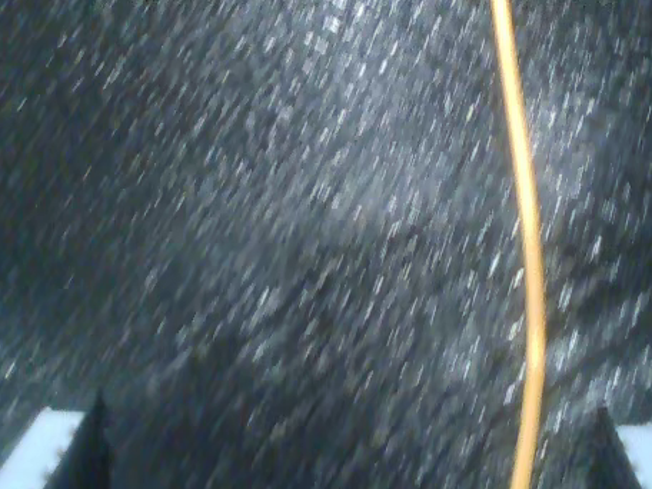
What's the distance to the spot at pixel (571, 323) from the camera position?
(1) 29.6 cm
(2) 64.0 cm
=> (1)
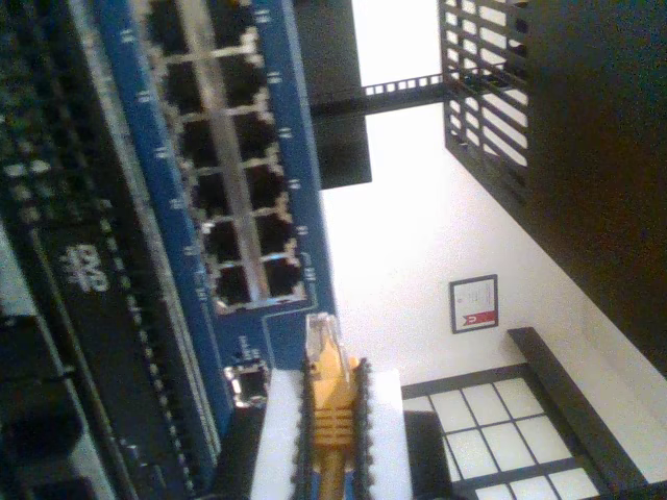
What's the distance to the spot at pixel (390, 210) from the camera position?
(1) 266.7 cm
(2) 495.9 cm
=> (2)
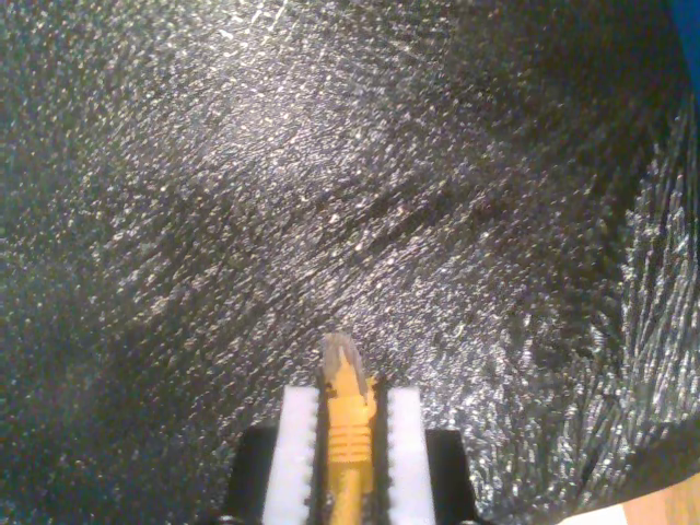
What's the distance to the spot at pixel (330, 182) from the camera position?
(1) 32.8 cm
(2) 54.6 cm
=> (1)
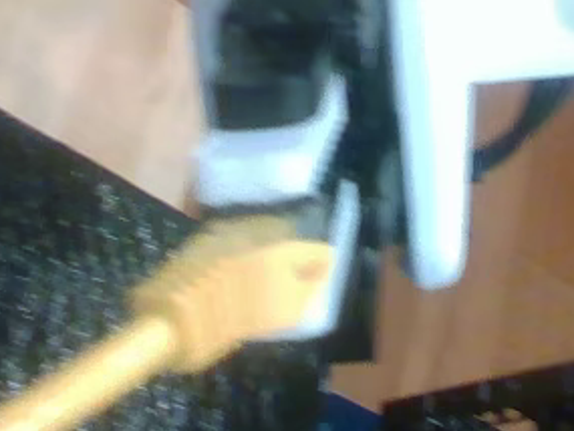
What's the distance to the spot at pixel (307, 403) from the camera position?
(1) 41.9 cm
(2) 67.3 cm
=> (2)
